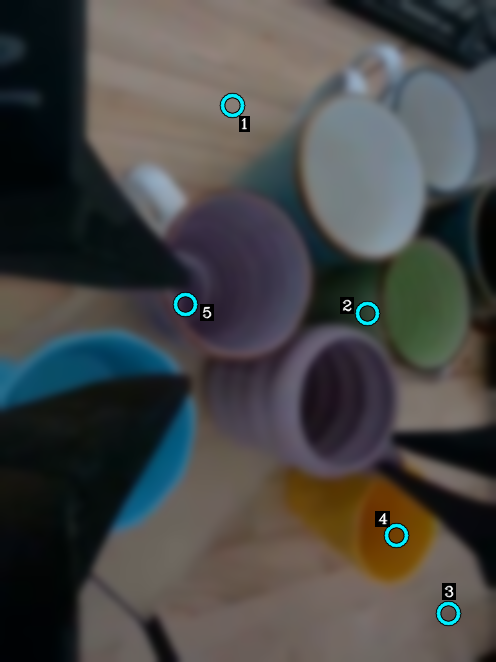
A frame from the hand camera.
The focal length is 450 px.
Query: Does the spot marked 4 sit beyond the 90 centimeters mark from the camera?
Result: no
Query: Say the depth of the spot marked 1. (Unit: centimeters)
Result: 37.4 centimeters
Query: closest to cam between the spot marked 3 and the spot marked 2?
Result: the spot marked 2
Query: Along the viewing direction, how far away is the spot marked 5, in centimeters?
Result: 30.9 centimeters
